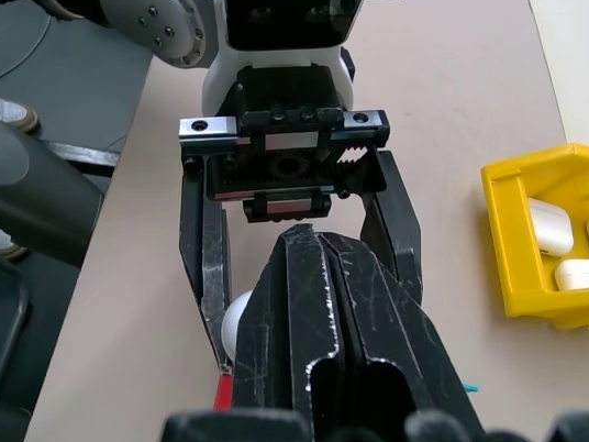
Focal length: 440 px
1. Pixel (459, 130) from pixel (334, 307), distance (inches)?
14.1 inches
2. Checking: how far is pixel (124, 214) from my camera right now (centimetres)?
27.7 centimetres
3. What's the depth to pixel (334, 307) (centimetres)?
6.6 centimetres
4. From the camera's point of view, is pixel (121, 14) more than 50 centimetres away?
No
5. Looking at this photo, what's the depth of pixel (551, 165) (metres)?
0.307 metres
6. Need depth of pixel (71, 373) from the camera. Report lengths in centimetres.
23.2 centimetres
